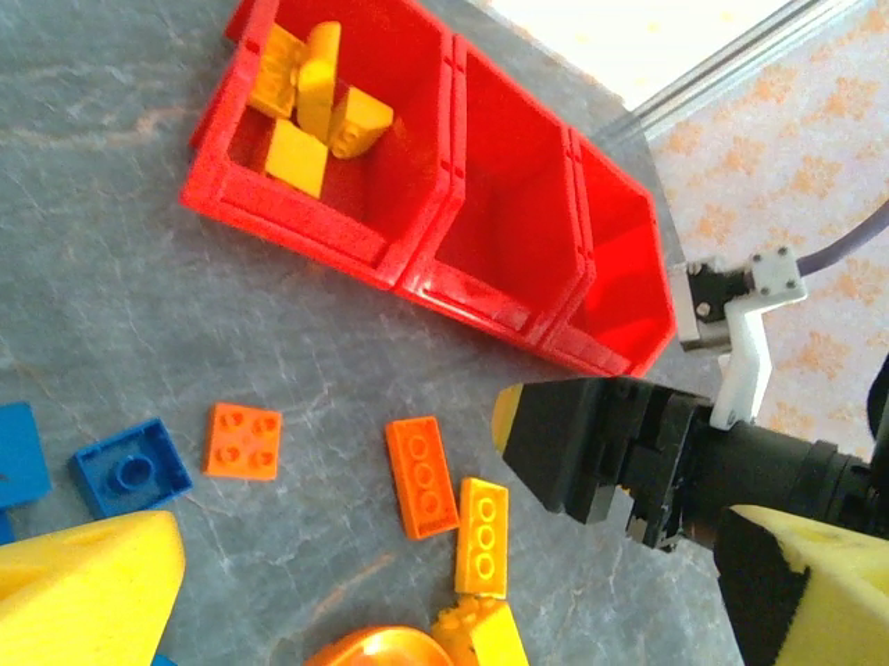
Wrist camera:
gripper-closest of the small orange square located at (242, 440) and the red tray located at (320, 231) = the small orange square
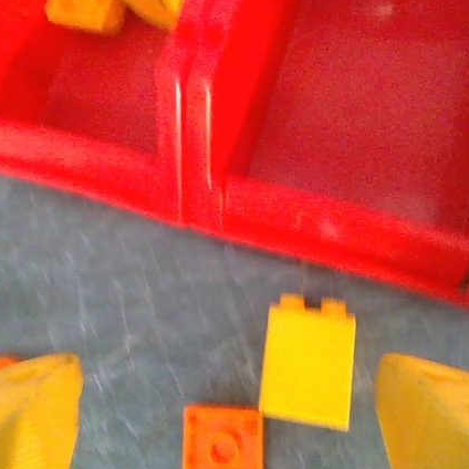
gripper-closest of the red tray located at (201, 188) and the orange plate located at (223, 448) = the red tray
